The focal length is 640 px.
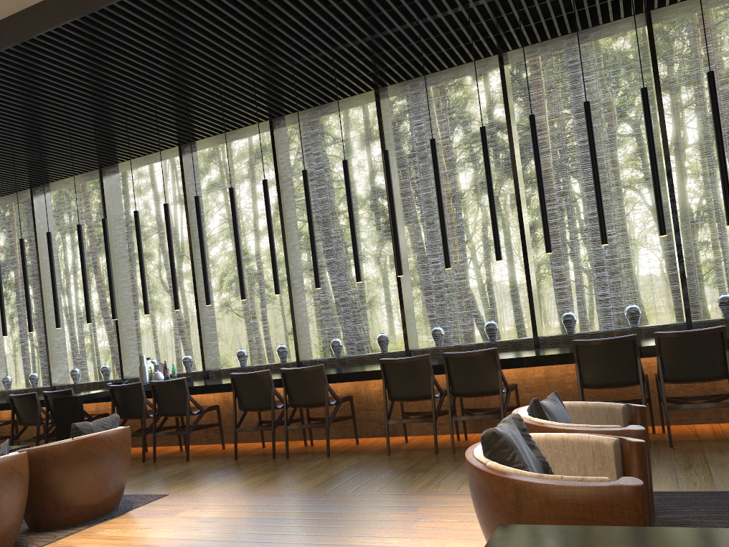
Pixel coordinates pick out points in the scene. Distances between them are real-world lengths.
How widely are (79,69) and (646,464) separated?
6255 millimetres

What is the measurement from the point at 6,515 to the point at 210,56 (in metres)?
4.52

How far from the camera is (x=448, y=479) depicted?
4.30 metres

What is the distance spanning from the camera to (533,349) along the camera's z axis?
246 inches

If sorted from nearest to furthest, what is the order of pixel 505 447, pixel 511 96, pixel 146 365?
pixel 505 447
pixel 511 96
pixel 146 365

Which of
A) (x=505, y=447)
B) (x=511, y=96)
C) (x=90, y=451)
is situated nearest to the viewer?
(x=505, y=447)

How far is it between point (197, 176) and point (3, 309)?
10.5ft

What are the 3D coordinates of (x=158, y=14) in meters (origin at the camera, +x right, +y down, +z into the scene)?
(-1.76, -2.20, 5.56)

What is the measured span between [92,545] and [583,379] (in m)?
3.59

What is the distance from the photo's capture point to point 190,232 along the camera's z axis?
8.85 meters

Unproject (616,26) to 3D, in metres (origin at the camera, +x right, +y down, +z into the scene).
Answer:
(2.61, -2.54, 6.73)

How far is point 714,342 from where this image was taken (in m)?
4.46

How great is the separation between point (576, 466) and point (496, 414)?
2629 millimetres

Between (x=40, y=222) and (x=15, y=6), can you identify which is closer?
(x=15, y=6)

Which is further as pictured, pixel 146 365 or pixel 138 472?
pixel 146 365

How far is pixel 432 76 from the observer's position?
754cm

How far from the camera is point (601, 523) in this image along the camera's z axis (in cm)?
180

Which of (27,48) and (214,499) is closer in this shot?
(214,499)

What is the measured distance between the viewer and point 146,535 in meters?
3.78

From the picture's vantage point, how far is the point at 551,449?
97.9 inches

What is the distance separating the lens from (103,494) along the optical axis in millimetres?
4289

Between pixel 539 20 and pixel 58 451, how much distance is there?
5.88 m

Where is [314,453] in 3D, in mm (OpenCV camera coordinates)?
(-466, 1680, 5848)
